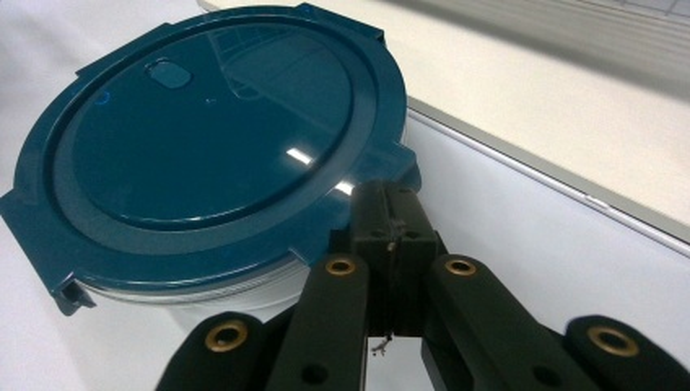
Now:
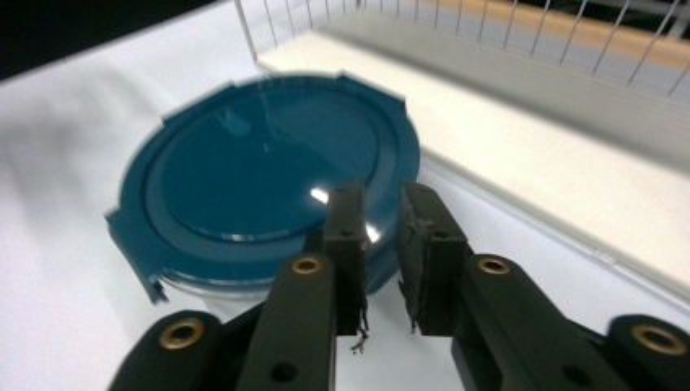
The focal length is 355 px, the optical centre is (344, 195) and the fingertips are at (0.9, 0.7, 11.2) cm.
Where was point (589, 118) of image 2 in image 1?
[581, 45]
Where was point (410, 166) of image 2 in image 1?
[394, 118]
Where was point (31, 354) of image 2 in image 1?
out of view
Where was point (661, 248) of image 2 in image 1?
[661, 187]
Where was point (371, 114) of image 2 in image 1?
[343, 52]
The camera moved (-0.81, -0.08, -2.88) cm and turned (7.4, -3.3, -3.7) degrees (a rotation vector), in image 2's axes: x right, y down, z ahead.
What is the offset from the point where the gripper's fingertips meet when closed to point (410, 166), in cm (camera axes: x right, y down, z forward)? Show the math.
Match in image 1: (394, 118)
Lens distortion: small
With the camera's turn undone = (394, 118) rotated by (-7.4, 3.3, 3.7) degrees = (417, 168)
Shift in x = 417 - 410 = 7 px, too small to triangulate
Depth ~ 15.6 cm
Right of the camera = (x - centre x) * depth / focal length = (410 - 344) * 15.6 / 355 = 2.9 cm
Down from the camera = (y - centre y) * depth / focal length = (166 - 195) * 15.6 / 355 = -1.3 cm
Offset = (right, down, depth) - fingertips = (2.9, -1.3, 15.6) - (0.9, 0.7, 11.2) = (2.0, -2.0, 4.4) cm
Between the fingers? no
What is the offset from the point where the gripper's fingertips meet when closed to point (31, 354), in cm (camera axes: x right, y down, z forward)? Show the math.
Match in image 1: out of view, so can't triangulate
Depth ~ 18.8 cm
Right of the camera = (x - centre x) * depth / focal length = (31 - 344) * 18.8 / 355 = -16.6 cm
Down from the camera = (y - centre y) * depth / focal length = (354 - 195) * 18.8 / 355 = 8.4 cm
Offset = (right, down, depth) - fingertips = (-16.6, 8.4, 18.8) - (0.9, 0.7, 11.2) = (-17.5, 7.7, 7.6) cm
Between the fingers? no
